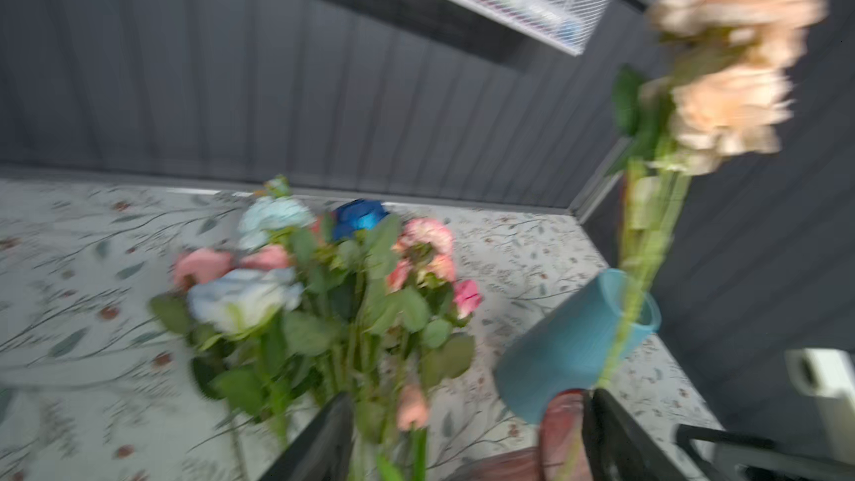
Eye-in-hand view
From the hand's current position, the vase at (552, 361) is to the right.
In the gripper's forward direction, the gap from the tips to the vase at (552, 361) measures 20 centimetres.
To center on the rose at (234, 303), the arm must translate left.
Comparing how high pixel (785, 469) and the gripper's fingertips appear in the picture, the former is lower.
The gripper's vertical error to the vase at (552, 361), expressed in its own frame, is 21 centimetres down.
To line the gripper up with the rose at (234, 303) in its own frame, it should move 20 centimetres left and 11 centimetres down.
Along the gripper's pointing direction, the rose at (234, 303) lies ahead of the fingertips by 17 centimetres.
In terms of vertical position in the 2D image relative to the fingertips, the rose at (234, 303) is further up.
